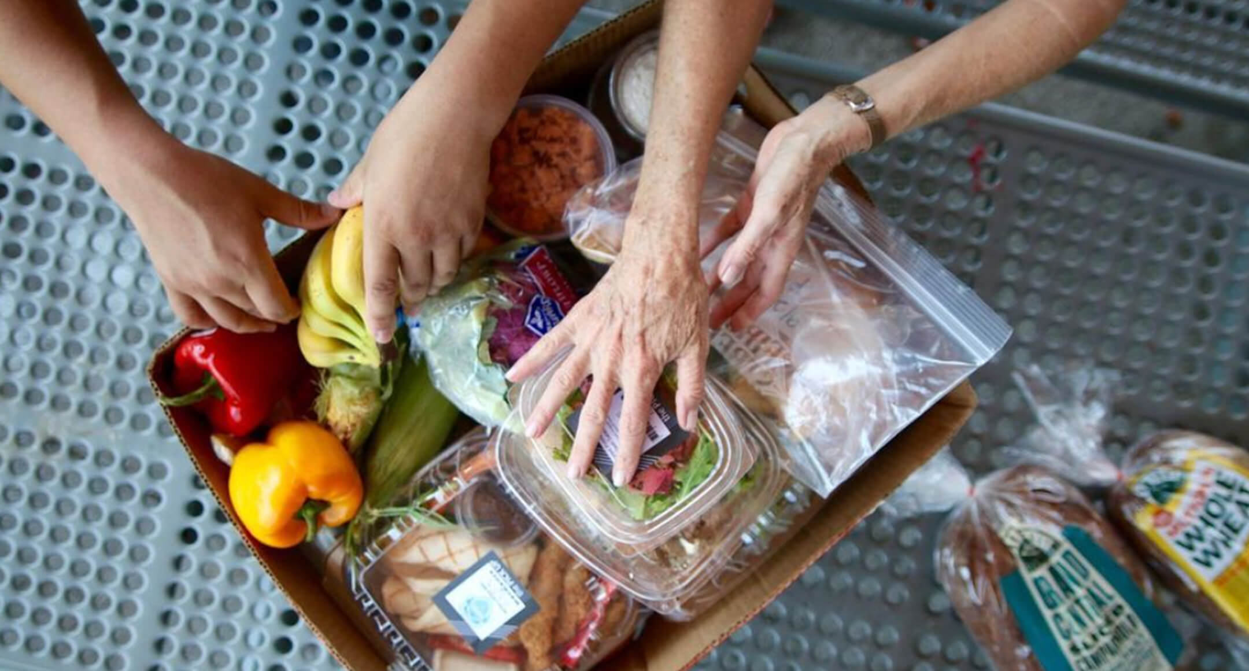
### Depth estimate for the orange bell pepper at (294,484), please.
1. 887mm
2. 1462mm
1

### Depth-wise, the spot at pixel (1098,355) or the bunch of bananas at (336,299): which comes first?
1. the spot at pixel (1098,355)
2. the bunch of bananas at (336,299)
2

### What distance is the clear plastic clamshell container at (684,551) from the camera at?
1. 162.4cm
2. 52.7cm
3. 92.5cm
3

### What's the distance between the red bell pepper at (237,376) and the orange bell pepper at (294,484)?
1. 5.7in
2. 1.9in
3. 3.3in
3

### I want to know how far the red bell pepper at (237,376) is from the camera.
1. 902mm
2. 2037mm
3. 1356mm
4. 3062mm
1

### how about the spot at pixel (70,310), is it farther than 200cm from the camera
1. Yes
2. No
2

